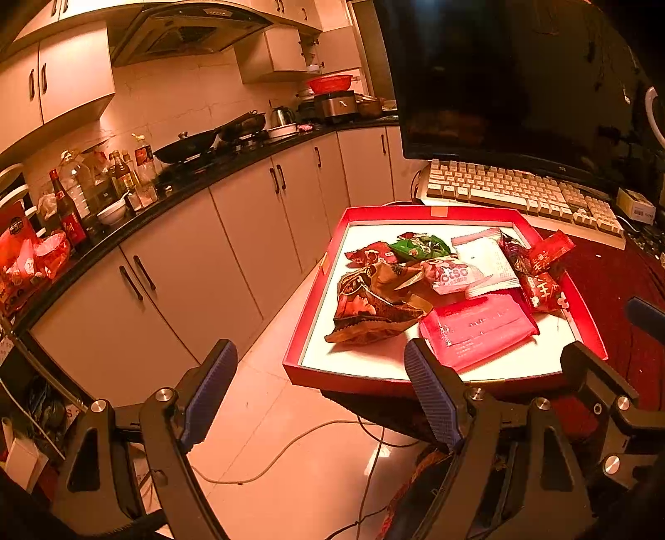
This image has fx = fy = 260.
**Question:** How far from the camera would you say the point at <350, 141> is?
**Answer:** 156.2cm.

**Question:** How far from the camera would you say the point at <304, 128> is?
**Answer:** 145.4cm.

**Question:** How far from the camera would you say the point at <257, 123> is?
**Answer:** 120.0cm.

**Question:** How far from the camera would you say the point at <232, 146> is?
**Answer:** 112.9cm.

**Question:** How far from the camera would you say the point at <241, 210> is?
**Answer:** 97.0cm.

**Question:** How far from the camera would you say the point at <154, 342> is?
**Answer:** 68.7cm.

